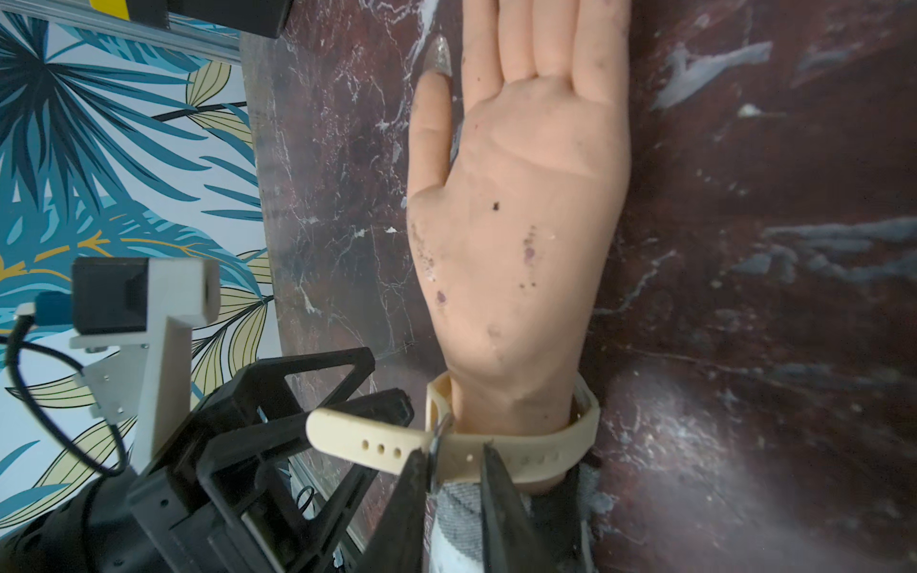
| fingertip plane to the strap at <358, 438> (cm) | 0.6 |
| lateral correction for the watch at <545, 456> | right |
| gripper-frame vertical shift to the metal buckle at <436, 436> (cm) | 0.7 up |
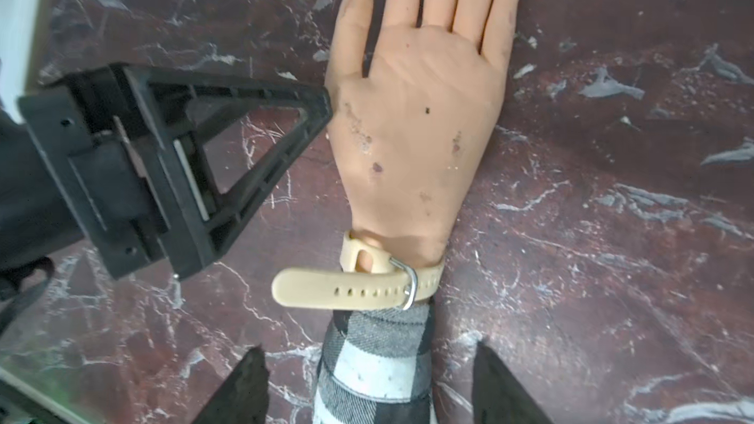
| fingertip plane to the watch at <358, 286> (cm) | 4.6 |
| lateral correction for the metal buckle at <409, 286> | right |
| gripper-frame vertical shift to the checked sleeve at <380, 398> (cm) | 7.2 down |
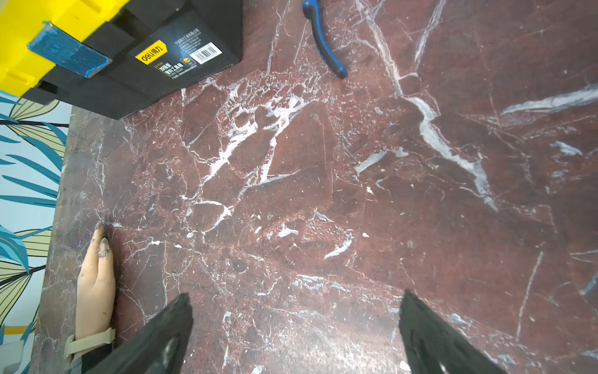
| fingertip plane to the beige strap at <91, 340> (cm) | 11.5 |
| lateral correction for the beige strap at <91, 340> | left |
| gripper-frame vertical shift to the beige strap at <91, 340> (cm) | 24.2 down |
